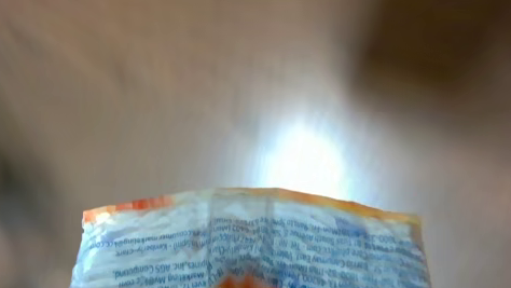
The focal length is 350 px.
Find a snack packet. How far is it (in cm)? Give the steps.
Position in the image: (238, 275)
Opposite edges: (72, 275), (428, 275)
Size in the image = 428 - 72 = 356 px
Actual size ≈ 6.7 cm
Depth = focal length × actual size / size in the image = 350 × 6.7 / 356 = 6.6 cm
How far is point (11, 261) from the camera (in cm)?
35.2
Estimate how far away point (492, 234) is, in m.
0.146
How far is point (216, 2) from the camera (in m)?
0.167
